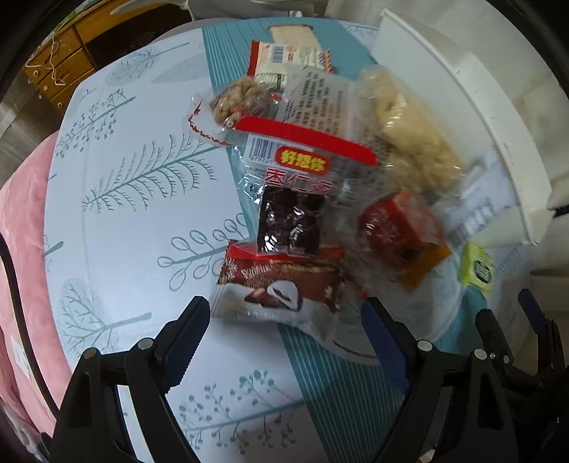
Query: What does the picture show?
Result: A gripper's dark jaws reach toward a pile of wrapped snack packets on a table with a leaf-print cloth, with a white container at the upper right.
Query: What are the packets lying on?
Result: A leaf-print tablecloth.
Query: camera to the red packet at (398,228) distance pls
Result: 4.6 inches.
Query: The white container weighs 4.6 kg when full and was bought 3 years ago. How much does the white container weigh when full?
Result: 4.6 kg
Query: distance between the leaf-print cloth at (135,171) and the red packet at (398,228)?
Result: 7.9 inches.
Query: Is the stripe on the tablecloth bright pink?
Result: No, it's blue-green.
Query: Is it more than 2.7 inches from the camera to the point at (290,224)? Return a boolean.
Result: True
